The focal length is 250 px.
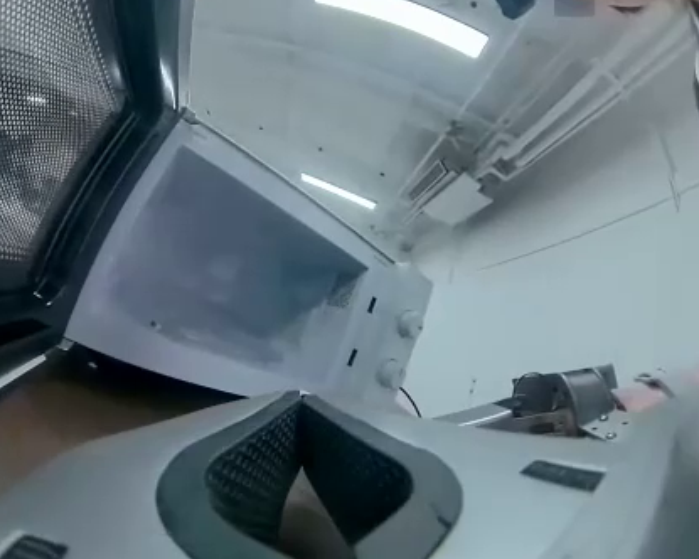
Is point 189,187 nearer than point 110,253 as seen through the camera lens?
No

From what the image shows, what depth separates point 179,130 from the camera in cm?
17.8

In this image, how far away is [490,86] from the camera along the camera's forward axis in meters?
2.035

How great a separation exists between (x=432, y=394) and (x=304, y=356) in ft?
9.470

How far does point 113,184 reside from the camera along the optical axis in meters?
0.128

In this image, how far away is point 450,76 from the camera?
2043mm

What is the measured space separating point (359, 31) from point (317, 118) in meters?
1.348

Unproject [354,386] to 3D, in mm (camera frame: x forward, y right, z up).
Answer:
(342, 10, -148)

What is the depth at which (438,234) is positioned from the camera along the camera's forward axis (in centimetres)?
428.3

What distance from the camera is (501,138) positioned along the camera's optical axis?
7.038ft

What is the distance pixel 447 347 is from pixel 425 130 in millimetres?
2551

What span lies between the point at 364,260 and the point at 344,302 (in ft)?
0.220

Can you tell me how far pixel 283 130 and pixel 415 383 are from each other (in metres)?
4.027

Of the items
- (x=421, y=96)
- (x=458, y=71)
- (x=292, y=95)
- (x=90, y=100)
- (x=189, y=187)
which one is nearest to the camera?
(x=90, y=100)

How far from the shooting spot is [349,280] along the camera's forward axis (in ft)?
1.227

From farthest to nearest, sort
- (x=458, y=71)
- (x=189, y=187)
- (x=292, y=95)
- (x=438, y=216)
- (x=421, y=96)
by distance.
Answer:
(x=438, y=216)
(x=292, y=95)
(x=421, y=96)
(x=458, y=71)
(x=189, y=187)

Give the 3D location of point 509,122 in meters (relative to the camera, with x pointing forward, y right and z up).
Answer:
(2.097, 1.614, 1.485)

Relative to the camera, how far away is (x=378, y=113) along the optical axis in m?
2.729

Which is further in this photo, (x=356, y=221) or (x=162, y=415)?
(x=356, y=221)

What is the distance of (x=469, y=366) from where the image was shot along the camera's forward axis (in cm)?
245.1

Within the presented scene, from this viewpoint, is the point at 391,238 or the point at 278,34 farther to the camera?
the point at 391,238

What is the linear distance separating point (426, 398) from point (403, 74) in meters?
3.500

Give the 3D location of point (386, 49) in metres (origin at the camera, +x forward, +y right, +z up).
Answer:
(1.957, 0.449, 2.198)
